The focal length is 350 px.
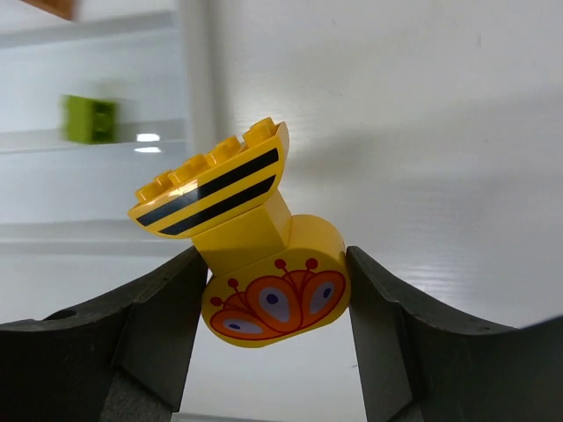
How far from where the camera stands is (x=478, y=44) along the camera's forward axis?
21.7 cm

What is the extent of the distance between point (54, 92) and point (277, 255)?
255 millimetres

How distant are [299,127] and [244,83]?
0.050m

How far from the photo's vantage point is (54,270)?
309 mm

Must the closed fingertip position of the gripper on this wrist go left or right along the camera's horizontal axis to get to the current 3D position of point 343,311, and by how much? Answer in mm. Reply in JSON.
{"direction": "right", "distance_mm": 27}

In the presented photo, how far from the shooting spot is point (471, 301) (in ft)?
0.824

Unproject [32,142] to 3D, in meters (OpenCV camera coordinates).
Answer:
(-0.212, -0.054, 0.283)

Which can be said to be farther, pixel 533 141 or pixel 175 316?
pixel 533 141

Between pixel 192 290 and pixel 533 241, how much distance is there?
0.759ft

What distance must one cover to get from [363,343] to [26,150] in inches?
12.31

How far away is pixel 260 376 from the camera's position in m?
0.295

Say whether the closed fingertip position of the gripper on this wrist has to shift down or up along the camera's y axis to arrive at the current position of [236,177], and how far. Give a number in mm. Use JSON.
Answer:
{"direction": "up", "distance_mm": 30}

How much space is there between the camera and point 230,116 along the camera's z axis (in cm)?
25.3

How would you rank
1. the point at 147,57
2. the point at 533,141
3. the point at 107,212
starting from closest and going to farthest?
the point at 533,141 → the point at 147,57 → the point at 107,212

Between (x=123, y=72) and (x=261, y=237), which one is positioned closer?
(x=261, y=237)

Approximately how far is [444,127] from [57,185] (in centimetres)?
30.7

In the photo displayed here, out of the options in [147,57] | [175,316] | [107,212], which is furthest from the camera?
[107,212]

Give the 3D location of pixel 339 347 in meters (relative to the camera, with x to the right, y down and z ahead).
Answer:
(0.041, 0.112, 0.277)

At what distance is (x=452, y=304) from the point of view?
0.832 ft

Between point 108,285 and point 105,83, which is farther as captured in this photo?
point 108,285

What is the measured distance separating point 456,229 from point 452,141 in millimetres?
62

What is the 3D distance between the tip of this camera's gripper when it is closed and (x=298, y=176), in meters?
0.114

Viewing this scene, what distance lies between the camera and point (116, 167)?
0.275 metres

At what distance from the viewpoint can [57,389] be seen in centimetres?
5.8

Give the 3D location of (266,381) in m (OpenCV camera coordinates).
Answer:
(-0.019, 0.148, 0.295)

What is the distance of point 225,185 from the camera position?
0.119 metres

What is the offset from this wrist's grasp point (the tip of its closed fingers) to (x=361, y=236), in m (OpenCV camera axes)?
(0.059, 0.002, 0.106)
